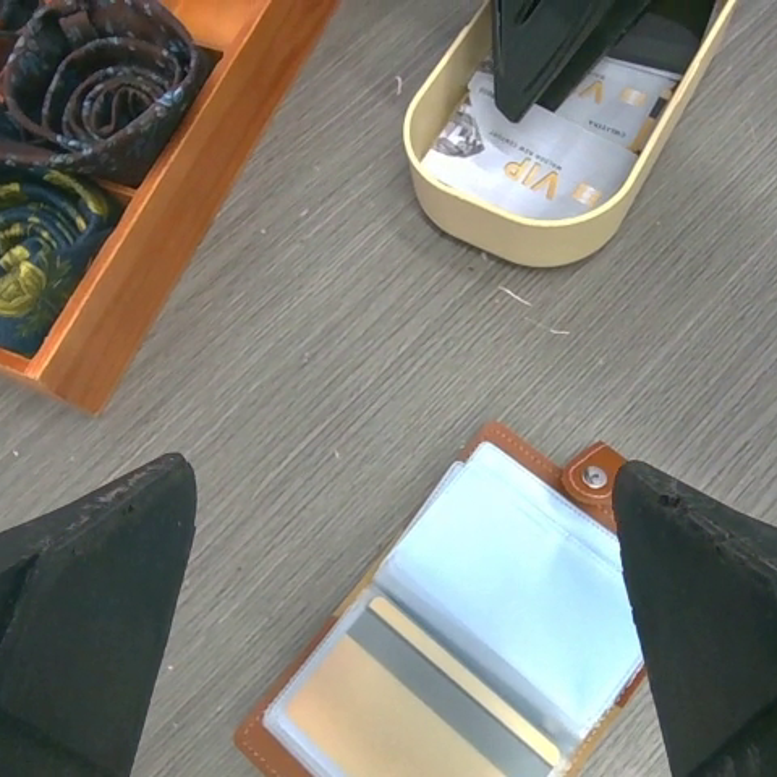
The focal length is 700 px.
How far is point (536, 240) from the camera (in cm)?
28.8
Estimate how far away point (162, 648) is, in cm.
13.0
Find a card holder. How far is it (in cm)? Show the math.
Location: (489, 624)
Edges: (377, 562), (598, 742)
Size in the image = √((598 − 377)² + (742 − 562)²) = 285 px
True size ≈ 10.2 cm
Depth = focal length × true size ÷ size in the image = 700 × 10.2 ÷ 285 = 25.1 cm
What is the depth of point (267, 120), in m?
0.359
